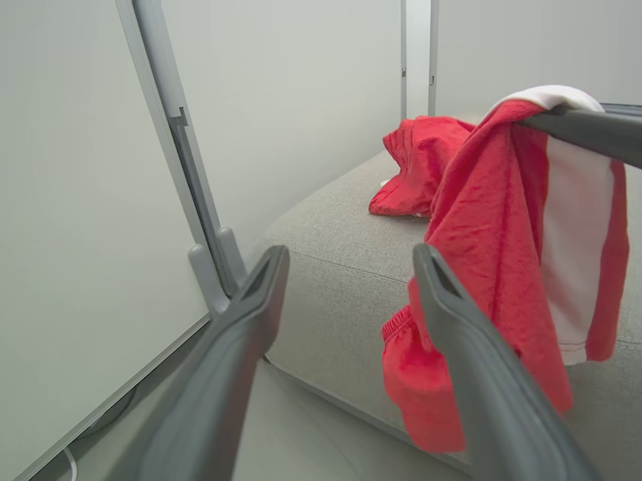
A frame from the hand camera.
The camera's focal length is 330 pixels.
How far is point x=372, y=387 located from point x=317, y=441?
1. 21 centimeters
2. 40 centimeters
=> 1
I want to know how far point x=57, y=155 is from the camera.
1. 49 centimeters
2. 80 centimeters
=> 1
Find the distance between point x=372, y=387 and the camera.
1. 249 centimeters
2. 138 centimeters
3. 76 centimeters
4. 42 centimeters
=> 4
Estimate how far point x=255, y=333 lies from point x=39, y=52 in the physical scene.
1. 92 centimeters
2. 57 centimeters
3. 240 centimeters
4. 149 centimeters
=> 2
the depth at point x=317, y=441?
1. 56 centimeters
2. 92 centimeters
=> 1
